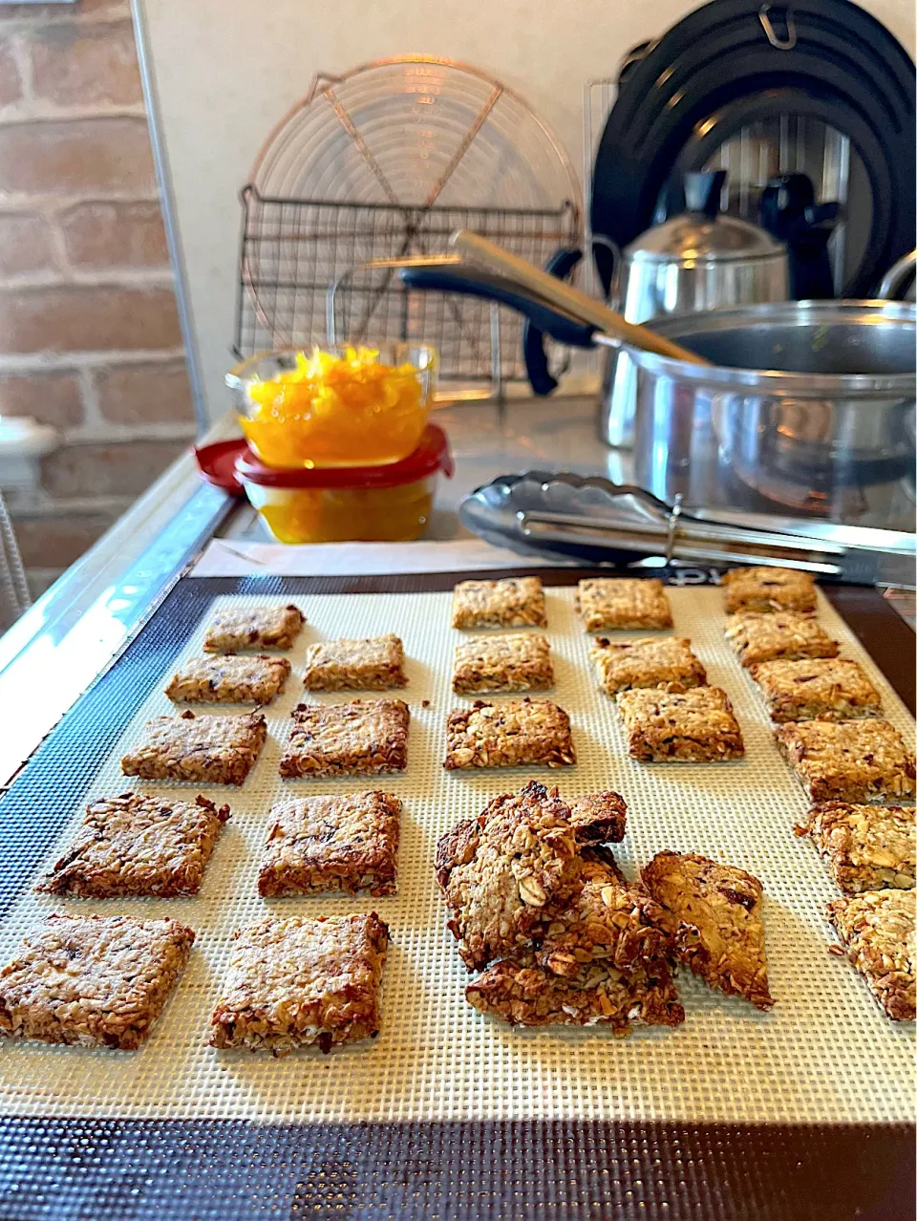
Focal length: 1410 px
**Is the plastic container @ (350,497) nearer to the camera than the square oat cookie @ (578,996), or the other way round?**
the square oat cookie

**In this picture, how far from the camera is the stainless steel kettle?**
about 70.7cm

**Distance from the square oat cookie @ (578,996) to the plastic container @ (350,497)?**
about 29.5cm

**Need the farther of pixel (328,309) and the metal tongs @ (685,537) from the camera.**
pixel (328,309)

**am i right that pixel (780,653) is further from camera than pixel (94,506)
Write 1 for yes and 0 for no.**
0

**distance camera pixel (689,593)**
about 60.6cm

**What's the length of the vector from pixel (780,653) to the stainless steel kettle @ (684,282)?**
about 23.7cm

